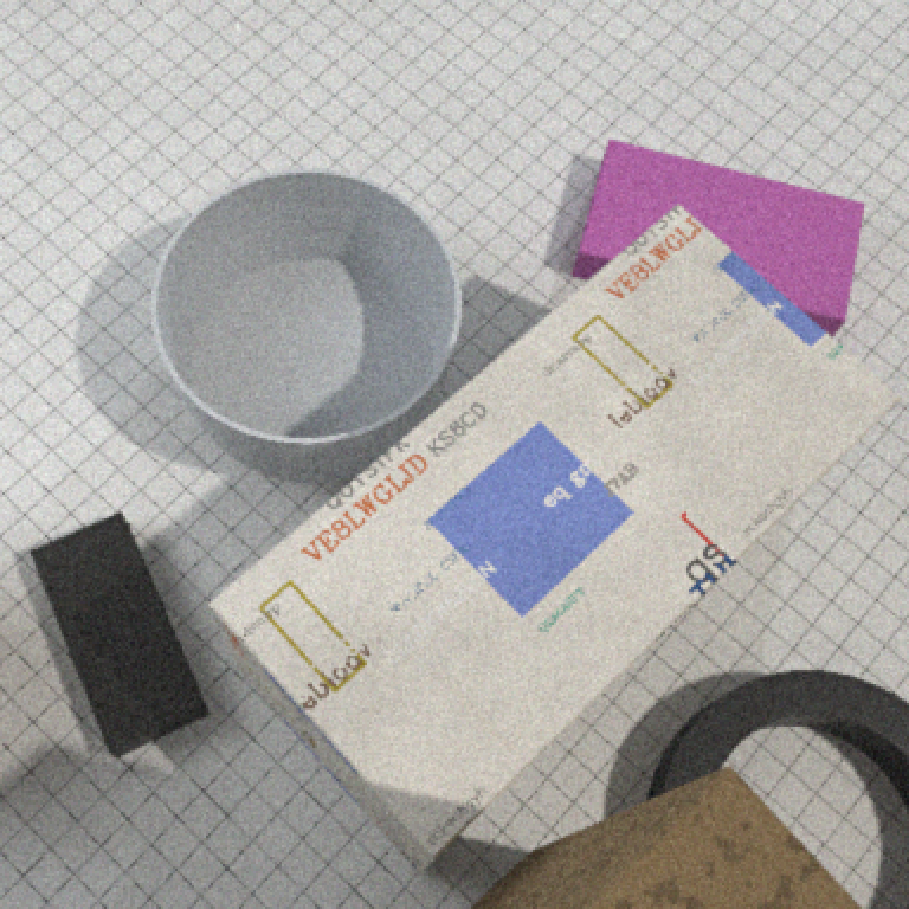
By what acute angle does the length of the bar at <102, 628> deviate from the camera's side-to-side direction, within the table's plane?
63 deg

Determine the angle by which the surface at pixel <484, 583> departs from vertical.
90 deg

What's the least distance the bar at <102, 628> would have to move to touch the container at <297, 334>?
4 cm

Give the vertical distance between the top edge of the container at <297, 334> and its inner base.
5 cm

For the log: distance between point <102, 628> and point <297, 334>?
13 cm

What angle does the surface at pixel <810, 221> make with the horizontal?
0 deg

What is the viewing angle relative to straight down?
22 deg

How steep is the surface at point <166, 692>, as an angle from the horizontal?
0 deg

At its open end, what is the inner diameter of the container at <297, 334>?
10 cm

